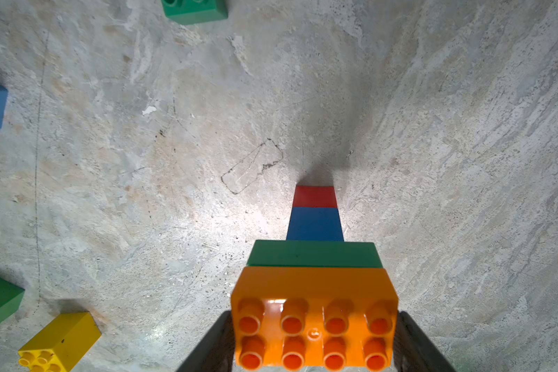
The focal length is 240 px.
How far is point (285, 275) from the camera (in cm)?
9.7
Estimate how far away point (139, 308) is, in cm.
24.2
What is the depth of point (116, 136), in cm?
18.2
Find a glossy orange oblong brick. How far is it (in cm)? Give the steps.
Pixel: (323, 312)
Opposite edges: (233, 318), (396, 320)
Size in the image = √((396 − 233)² + (320 − 318)²) = 163 px
True size ≈ 6.1 cm
Distance from the camera = focal length × true size ÷ size in the image = 240 × 6.1 ÷ 163 = 9.0 cm
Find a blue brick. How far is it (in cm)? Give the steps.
Pixel: (314, 224)
Opposite edges: (289, 223), (340, 224)
Size in the image = √((340 − 289)² + (224 − 223)²) = 51 px
True size ≈ 3.3 cm
Distance from the camera = focal length × true size ÷ size in the image = 240 × 3.3 ÷ 51 = 15.5 cm
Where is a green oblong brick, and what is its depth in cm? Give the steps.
Pixel: (282, 253)
Opposite edges: (250, 252), (378, 254)
Size in the image = √((378 − 250)² + (254 − 252)²) = 128 px
True size ≈ 6.0 cm
Distance from the camera = focal length × true size ÷ size in the image = 240 × 6.0 ÷ 128 = 11.2 cm
